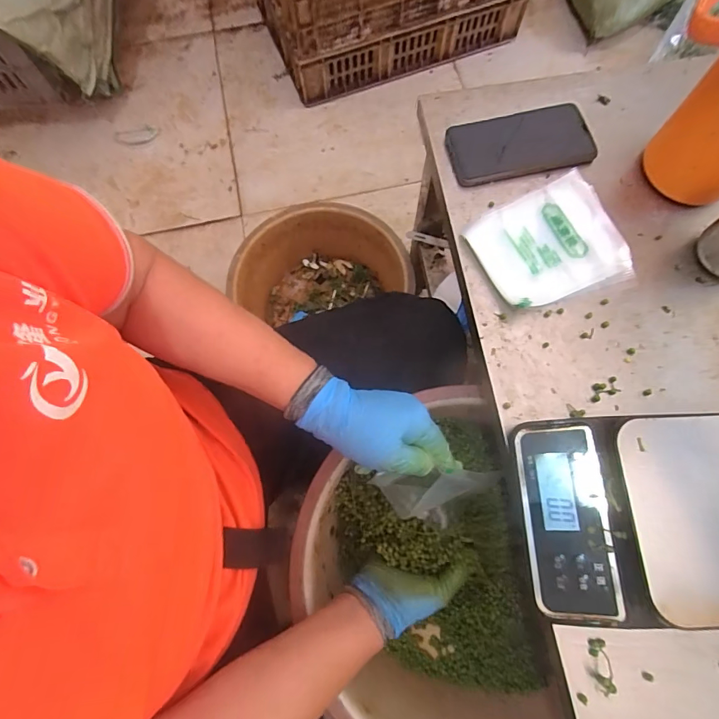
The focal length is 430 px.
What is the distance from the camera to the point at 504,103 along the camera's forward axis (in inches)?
19.30

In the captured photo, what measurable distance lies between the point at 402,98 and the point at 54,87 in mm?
932

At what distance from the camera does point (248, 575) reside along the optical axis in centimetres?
36.6

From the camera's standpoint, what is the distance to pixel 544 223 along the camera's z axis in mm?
438

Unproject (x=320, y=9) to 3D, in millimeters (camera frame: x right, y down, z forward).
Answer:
(-84, -752, 913)

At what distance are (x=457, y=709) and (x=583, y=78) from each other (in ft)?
2.405

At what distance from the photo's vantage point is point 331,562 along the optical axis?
0.488 metres

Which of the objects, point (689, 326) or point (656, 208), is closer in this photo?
point (689, 326)

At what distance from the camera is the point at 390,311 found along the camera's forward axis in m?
0.500

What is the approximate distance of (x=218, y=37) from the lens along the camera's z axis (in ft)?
4.069

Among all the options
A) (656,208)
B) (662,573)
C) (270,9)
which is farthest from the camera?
(270,9)

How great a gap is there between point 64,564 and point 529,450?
324 millimetres

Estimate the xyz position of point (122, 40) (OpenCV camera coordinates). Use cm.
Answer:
(-70.9, -95.5, 127.6)

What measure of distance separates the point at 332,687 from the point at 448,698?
0.692ft

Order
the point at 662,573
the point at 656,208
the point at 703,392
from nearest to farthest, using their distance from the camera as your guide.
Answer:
the point at 662,573 < the point at 703,392 < the point at 656,208

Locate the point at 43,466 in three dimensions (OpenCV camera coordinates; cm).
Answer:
(-14.0, 4.8, 18.8)

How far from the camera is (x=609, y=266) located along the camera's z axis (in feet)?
1.415

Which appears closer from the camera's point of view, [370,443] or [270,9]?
[370,443]

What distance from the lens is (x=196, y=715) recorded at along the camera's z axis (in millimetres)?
300

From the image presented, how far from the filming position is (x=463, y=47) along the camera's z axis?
113.6cm

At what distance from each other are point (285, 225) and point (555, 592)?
747 millimetres

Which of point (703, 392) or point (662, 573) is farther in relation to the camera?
point (703, 392)

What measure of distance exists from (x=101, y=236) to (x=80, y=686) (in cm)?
24.6
